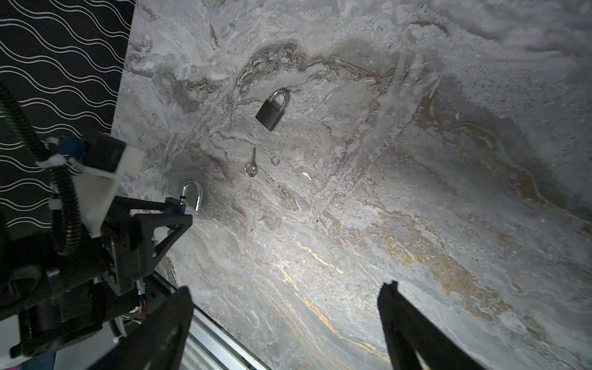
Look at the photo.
Would you say the dark padlock at [271, 110] is wider than 2 cm? True or false?
=> true
Determine the length of the dark padlock at [271, 110].
=> 5.5 cm
